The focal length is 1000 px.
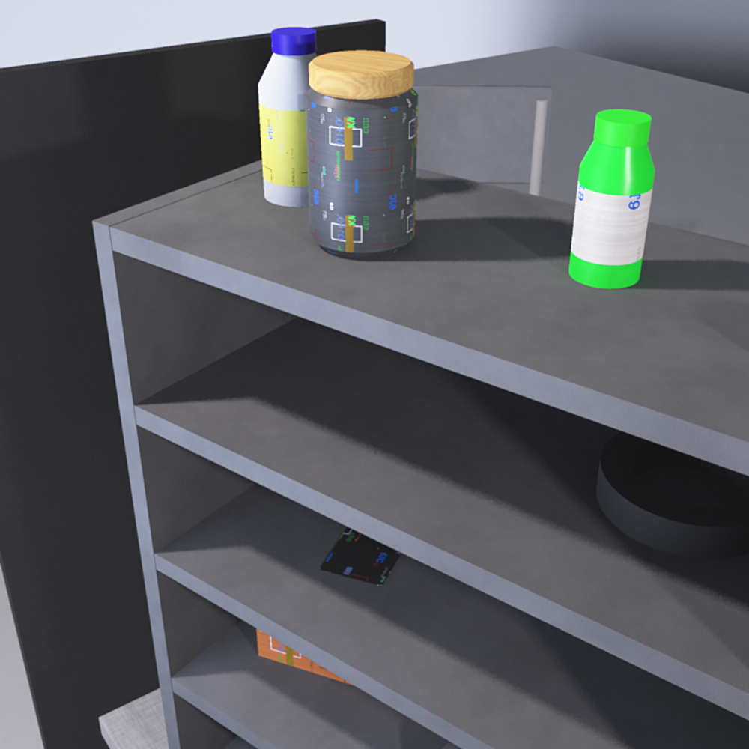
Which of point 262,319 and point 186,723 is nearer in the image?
point 262,319

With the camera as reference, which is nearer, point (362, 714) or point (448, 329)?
point (448, 329)

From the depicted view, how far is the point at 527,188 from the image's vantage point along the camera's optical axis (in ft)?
14.095

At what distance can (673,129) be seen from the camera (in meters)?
5.070

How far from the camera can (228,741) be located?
995mm

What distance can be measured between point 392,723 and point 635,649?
0.359 m

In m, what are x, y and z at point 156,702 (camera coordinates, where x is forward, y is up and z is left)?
(1.065, -0.349, 0.232)

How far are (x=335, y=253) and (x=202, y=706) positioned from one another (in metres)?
0.453

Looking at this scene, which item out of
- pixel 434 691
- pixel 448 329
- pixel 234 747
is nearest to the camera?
pixel 448 329

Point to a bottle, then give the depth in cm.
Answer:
(613,201), 56.7 cm

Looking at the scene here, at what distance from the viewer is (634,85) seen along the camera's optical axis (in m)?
5.878

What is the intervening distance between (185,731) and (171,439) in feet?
1.134

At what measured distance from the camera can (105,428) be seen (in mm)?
1227

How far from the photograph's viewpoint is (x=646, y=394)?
19.16 inches

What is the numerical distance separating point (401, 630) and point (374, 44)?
767mm

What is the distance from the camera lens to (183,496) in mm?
825

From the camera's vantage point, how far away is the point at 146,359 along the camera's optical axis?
2.438 ft

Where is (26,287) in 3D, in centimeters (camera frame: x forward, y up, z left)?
(109.4, 9.4, 37.9)
